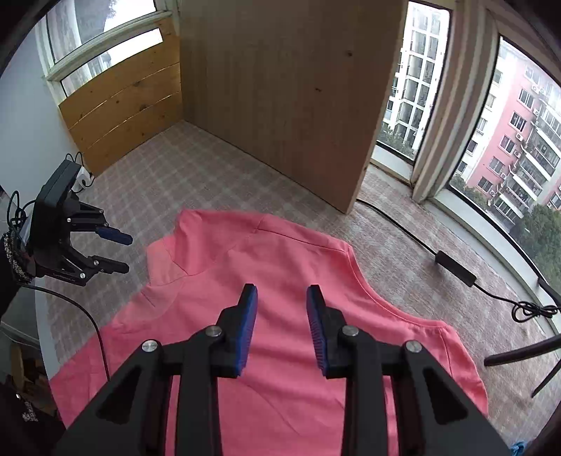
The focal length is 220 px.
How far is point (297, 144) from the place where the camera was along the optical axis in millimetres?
282

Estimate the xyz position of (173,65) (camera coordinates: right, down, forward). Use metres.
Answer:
(-0.305, -0.478, 0.413)

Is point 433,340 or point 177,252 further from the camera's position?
point 177,252

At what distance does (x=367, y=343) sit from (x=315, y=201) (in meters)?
0.253

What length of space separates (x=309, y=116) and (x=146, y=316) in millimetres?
324

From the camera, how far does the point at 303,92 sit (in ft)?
0.734

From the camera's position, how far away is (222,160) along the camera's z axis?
0.377m

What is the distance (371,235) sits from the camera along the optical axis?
26.8cm

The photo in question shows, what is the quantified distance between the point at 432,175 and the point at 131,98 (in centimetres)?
70.0

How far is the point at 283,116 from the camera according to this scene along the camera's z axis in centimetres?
27.0

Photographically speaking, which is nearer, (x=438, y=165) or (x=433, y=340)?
(x=433, y=340)

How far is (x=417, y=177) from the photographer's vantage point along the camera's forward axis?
0.937 ft

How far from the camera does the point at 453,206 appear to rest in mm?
265

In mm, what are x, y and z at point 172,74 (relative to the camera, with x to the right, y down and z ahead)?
(-306, -451, 430)

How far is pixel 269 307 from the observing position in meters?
0.222

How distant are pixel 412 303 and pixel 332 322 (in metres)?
0.189

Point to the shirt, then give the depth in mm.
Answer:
[288, 386], 174 mm

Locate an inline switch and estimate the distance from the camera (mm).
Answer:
(454, 268), 205 mm
